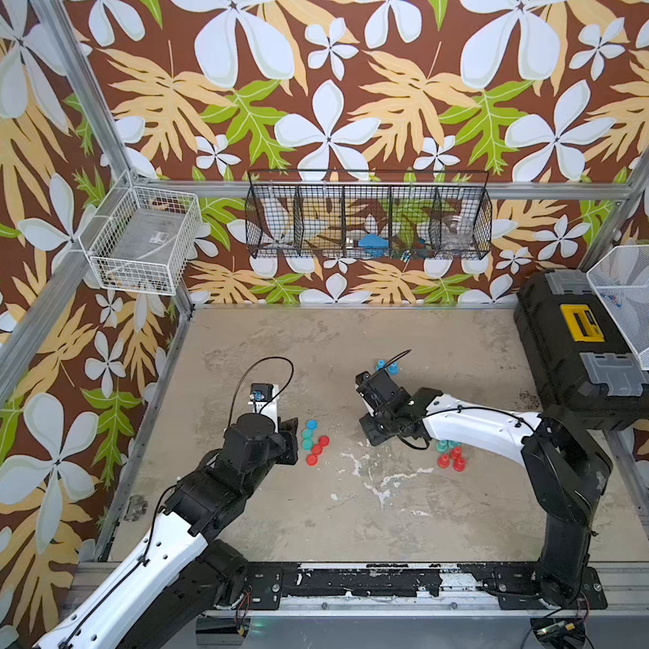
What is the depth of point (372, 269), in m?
1.167
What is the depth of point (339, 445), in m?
0.947
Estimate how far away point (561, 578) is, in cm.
62.9
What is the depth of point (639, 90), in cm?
80.3
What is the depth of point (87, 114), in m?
0.809
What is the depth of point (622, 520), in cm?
84.2
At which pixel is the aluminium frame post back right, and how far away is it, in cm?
(604, 226), 104.3 cm
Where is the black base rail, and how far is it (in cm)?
(515, 585), 76.0 cm
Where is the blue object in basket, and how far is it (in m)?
(373, 245), 0.959 m
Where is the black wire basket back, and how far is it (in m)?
(345, 214), 0.986 m
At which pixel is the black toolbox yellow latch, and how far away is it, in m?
(577, 364), 0.882 m
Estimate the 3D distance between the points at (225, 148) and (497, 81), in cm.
58.7
